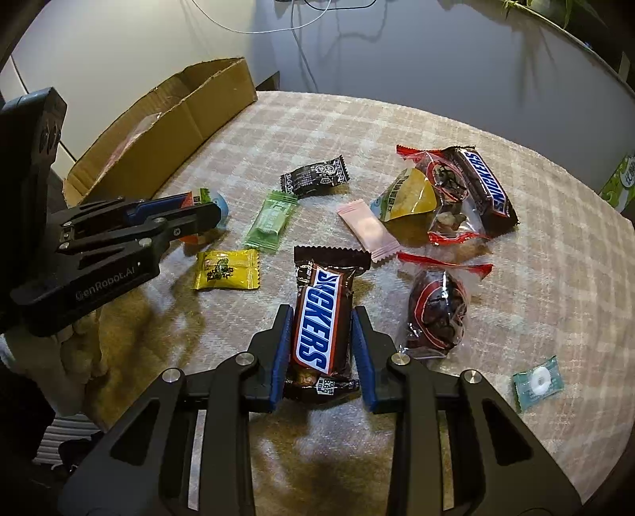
From the lens, the box at pixel x=179, y=119 is about 0.187 metres away.
From the lens, the spot at x=289, y=386 is about 0.097 metres away.
The z-distance from the camera to the spot at x=430, y=411 is 0.051 metres.
Going straight from the spot at x=289, y=386 to the spot at x=161, y=169 covers 0.229 metres.
Between the spot at x=277, y=398 and the spot at x=161, y=169, the one more in the foreground is the spot at x=277, y=398.
The box at pixel x=179, y=119 and the spot at x=277, y=398 are 0.248 metres apart.
The distance between the lens and the spot at x=311, y=107 is 0.241 metres.
